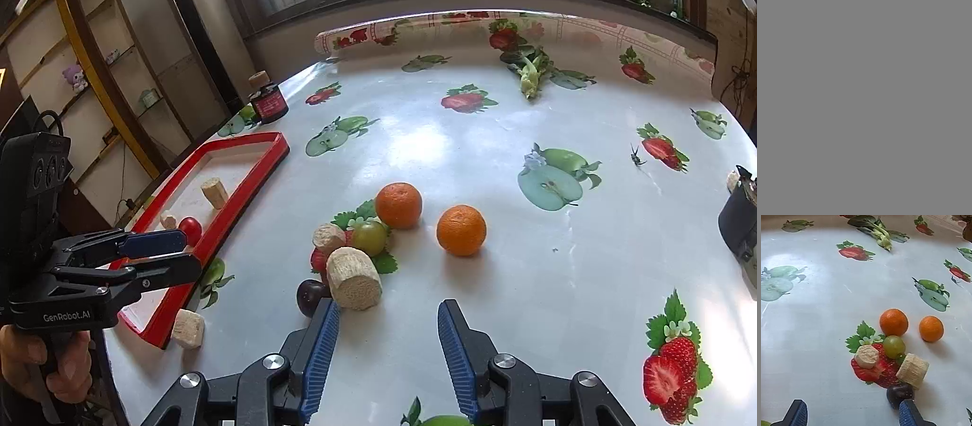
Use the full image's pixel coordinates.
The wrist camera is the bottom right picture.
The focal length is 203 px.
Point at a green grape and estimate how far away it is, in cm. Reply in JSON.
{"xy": [893, 346], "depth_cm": 22.3}
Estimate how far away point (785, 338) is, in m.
0.228
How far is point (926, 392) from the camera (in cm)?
21.8
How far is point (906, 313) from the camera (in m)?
0.290
